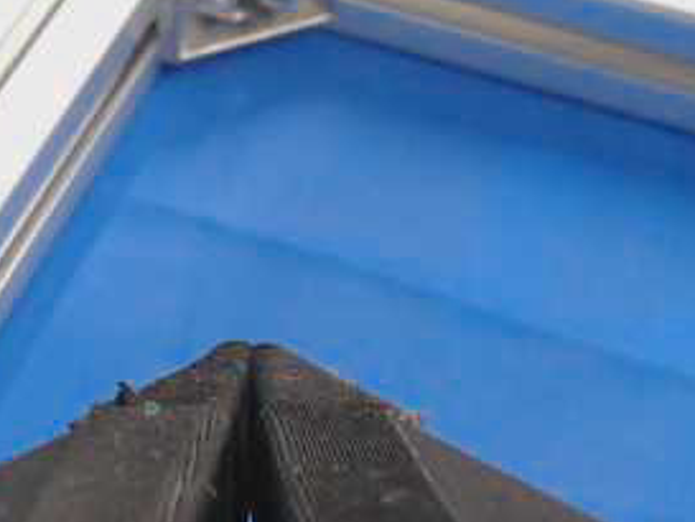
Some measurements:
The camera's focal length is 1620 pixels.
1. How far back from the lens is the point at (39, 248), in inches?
12
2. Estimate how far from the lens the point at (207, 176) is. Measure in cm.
32
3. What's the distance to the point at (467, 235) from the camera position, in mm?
320
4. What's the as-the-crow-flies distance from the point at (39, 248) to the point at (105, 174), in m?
0.03
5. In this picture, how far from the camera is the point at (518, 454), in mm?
284
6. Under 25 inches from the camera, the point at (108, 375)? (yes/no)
yes
